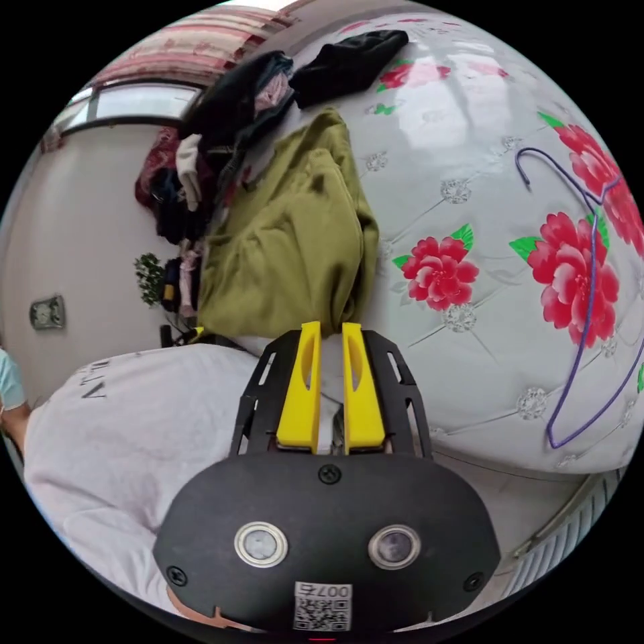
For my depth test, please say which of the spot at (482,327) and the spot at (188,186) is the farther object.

the spot at (188,186)

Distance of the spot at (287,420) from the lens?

65 millimeters

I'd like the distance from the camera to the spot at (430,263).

163 millimeters

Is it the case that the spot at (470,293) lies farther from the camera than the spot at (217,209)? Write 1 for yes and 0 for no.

0

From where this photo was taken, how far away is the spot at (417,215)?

164 millimeters

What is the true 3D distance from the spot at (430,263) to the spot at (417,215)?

56 millimeters

